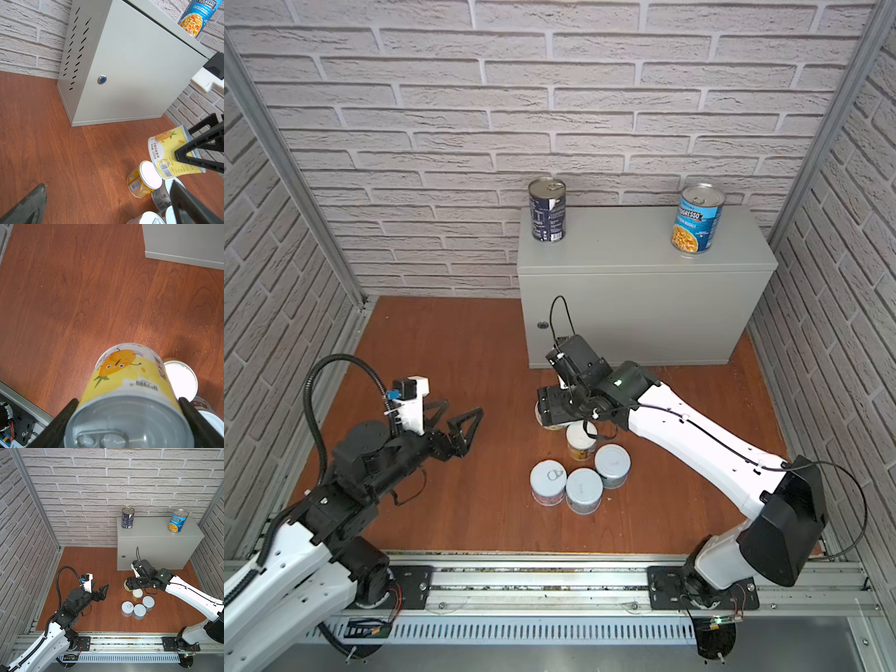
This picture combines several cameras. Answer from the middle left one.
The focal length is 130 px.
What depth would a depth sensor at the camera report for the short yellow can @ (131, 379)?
7.2 centimeters

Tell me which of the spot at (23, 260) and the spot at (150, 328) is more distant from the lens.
The spot at (23, 260)

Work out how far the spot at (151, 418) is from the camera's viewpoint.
6.5 centimeters

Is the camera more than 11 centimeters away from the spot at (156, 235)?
Yes

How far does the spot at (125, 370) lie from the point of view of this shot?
8.0 centimeters

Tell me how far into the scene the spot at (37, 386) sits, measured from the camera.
38.8 centimeters

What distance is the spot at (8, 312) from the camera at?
45.1 centimeters

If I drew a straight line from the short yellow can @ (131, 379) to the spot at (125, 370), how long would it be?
0.9 centimeters

